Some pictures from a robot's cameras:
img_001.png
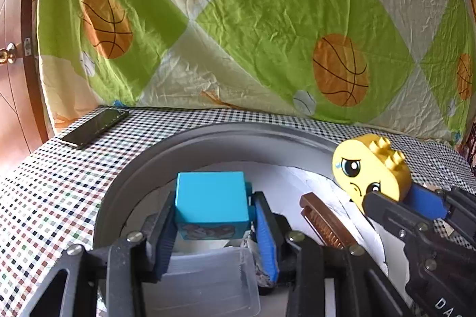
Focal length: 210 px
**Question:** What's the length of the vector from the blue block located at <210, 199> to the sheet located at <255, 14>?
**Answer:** 36.0 cm

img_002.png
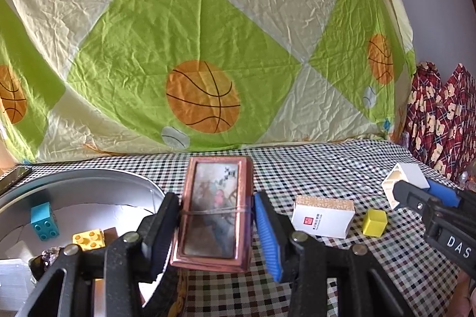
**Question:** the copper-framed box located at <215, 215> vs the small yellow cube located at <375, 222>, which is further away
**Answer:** the small yellow cube

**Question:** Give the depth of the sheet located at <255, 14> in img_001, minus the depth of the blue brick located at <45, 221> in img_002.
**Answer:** 14.7 cm

